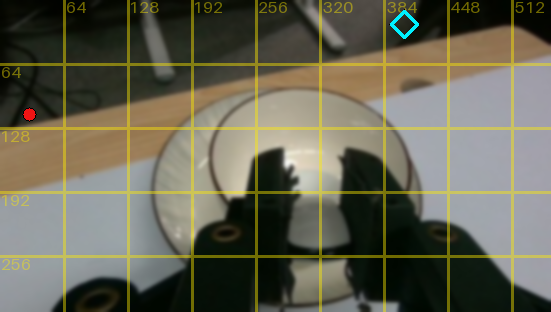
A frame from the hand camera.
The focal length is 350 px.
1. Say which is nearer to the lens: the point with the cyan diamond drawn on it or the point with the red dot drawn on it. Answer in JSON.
{"answer": "point with the red dot drawn on it"}
